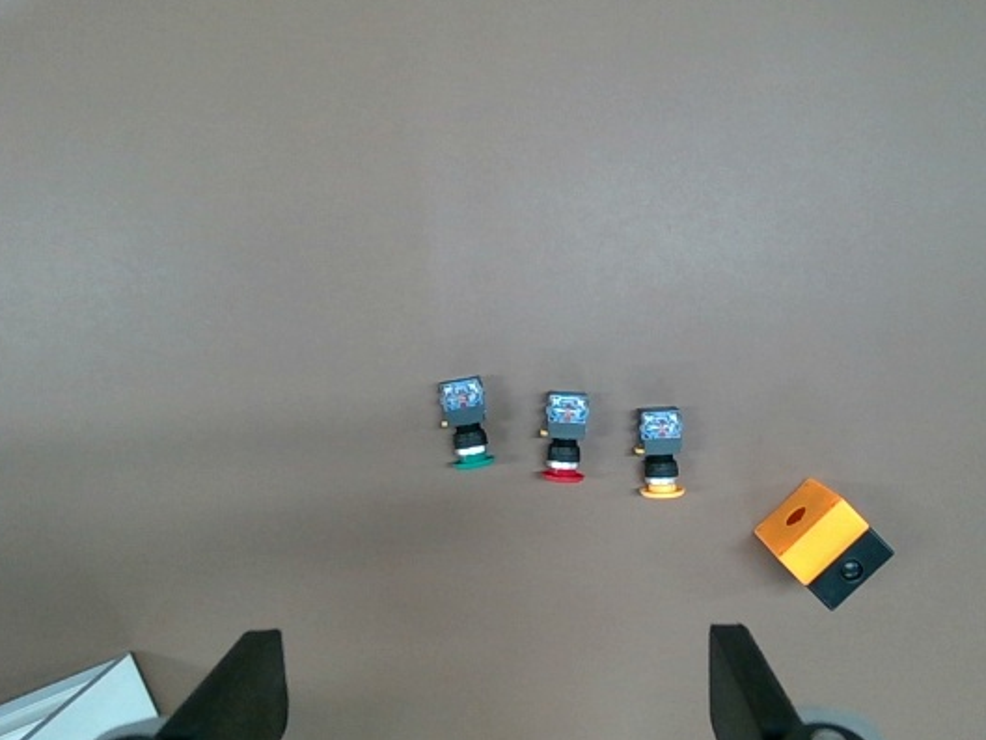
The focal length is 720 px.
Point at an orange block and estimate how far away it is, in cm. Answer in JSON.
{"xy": [811, 528], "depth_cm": 58.6}
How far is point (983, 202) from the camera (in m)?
0.626
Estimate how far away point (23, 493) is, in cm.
65.7
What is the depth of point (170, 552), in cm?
66.4
